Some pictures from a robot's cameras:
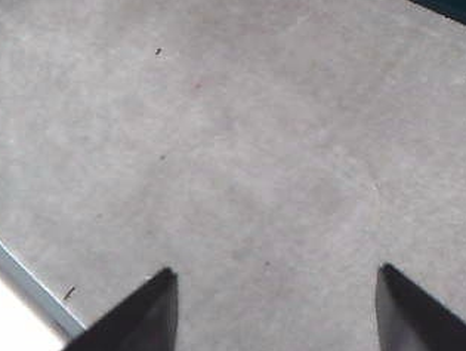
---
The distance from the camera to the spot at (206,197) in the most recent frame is 37.5cm.
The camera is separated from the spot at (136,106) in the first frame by 42.0cm.
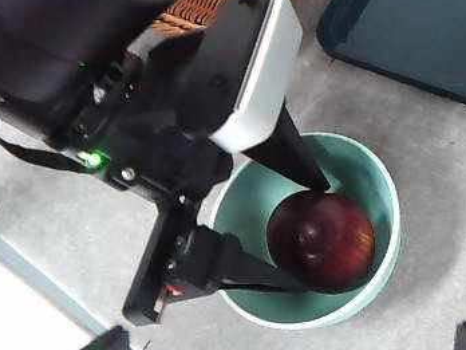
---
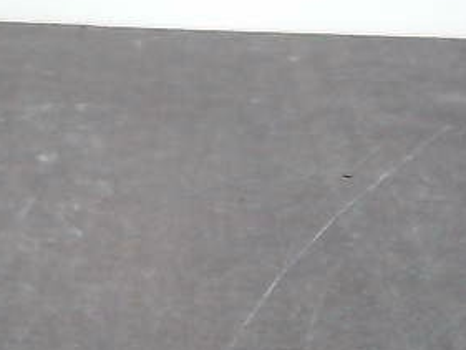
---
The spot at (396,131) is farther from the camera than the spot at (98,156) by 7.7cm.
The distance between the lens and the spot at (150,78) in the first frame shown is 42.5cm.
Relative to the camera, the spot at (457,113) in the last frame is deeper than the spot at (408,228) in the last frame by 15.9cm.
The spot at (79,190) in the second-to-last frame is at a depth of 52.2cm.
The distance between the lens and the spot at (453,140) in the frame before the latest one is 37.7cm.
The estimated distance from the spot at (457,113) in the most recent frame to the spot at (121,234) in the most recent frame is 30.5cm.
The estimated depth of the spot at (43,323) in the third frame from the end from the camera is 38.7cm.
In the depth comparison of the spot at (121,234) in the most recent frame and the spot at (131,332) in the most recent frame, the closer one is the spot at (131,332) in the most recent frame.
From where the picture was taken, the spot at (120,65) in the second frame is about 24.4cm away.
